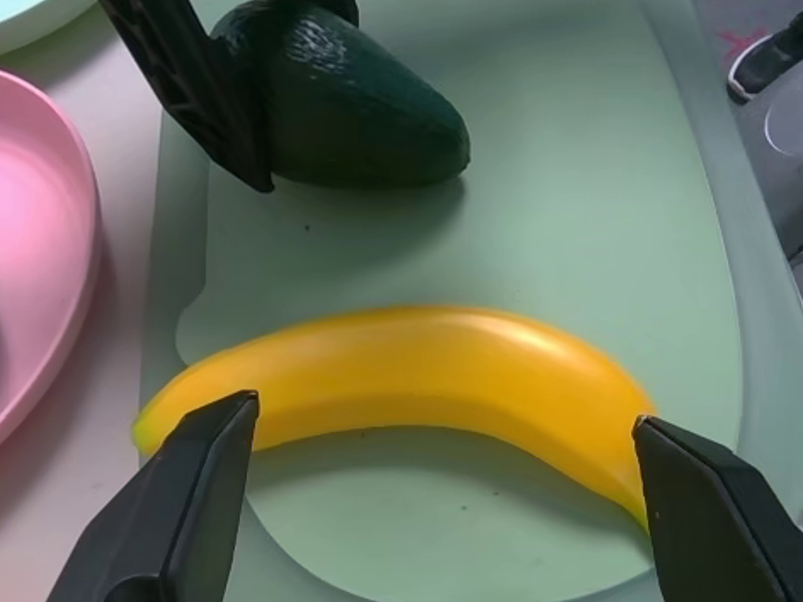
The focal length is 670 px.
From the image, estimate how long the avocado really is.
A: 16.9 cm B: 8.2 cm
B
From this photo, how wide is the avocado?
A: 5.2 cm B: 2.7 cm C: 10.2 cm
A
What's the camera depth reading for the banana?
A: 17.4 cm B: 11.3 cm C: 26.9 cm
A
Estimate the real-world distance between the avocado near (x=353, y=121) and the banana near (x=497, y=373).
A: 5.2 cm B: 9.3 cm C: 2.9 cm D: 16.6 cm
B
